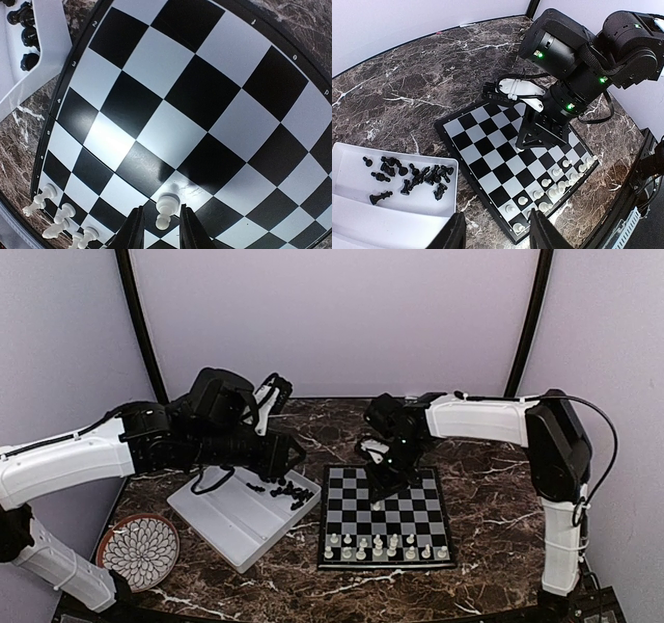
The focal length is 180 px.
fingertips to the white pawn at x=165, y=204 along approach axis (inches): 0.7
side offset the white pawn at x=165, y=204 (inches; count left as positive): -0.1
